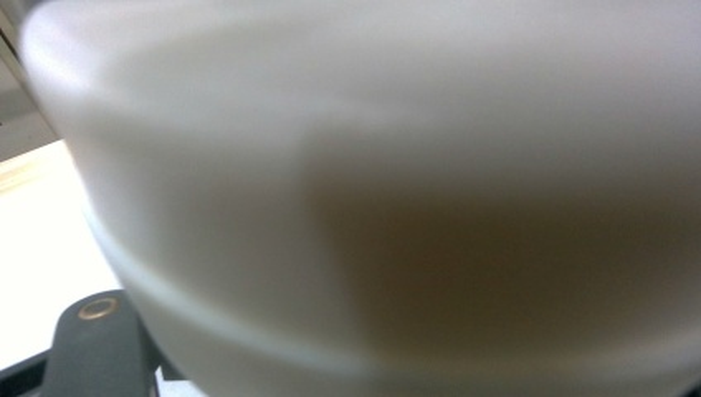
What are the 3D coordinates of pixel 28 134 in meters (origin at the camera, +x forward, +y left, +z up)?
(1.064, 0.962, 0.191)

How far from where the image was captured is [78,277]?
0.536 feet

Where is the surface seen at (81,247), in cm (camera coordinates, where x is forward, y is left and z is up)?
(17.7, 13.4, -2.4)

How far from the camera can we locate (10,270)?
16.7cm

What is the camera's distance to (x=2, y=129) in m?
1.010

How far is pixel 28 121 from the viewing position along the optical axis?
41.48 inches

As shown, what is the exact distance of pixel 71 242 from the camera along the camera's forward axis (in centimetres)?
18.0

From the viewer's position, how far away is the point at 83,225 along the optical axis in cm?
18.8

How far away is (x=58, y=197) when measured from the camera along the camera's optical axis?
20.6 cm

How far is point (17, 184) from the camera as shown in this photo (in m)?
0.256

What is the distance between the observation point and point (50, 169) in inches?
10.52
